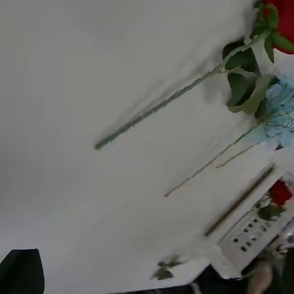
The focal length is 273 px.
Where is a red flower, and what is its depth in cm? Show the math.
Position in the image: (281, 191)
Endpoints: (272, 201), (287, 185)
Size in pixels = √((287 - 272)² + (201 - 185)²) = 22 px
Physical size ≈ 7.1 cm
Distance = focal length · physical size / size in pixels = 273 · 7.1 / 22 = 88.1 cm
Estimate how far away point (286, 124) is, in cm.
47.5
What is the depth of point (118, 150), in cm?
33.4
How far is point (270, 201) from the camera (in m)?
0.910
